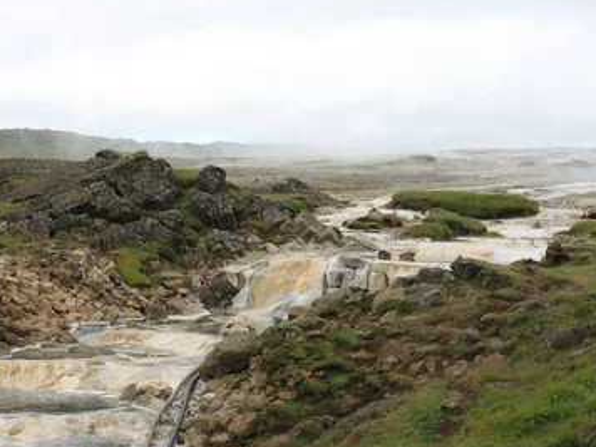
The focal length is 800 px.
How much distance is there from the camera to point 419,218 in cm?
5183

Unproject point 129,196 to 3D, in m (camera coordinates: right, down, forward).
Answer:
(-9.40, -1.50, 44.75)

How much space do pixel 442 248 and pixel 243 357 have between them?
1807cm

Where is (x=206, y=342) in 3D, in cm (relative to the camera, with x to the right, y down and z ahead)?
(-305, 397, 2684)

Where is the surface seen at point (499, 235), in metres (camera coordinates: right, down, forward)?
(10.98, 0.64, 43.56)

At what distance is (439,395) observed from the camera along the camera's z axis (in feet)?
50.3

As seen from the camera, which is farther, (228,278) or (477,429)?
(228,278)

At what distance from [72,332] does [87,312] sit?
2.11 m

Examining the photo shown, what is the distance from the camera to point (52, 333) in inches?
1096

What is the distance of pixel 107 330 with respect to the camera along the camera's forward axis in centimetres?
2888

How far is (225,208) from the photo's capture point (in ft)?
146

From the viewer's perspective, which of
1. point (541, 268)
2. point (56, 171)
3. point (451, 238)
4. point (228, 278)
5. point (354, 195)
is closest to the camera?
point (541, 268)

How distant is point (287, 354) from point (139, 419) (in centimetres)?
398

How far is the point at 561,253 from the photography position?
94.2ft

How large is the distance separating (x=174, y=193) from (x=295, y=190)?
66.5 ft

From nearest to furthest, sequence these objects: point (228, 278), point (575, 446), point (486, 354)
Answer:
point (575, 446) → point (486, 354) → point (228, 278)

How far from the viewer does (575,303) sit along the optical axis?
19.2 m

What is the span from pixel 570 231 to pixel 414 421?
95.7ft

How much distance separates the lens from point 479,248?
37419 millimetres

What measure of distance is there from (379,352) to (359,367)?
3.17 ft

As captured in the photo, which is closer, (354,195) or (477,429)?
(477,429)

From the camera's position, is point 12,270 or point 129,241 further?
point 129,241

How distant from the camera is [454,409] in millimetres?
14368
